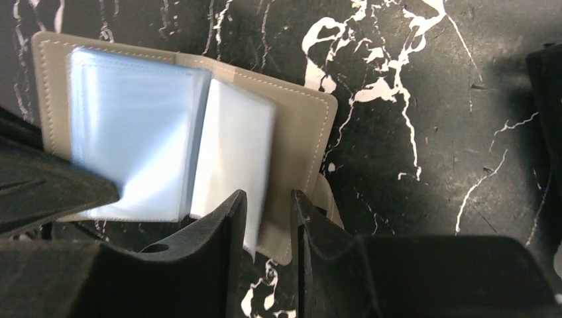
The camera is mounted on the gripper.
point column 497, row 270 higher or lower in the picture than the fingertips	lower
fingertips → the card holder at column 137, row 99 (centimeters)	8.0
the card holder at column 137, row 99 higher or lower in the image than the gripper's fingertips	higher
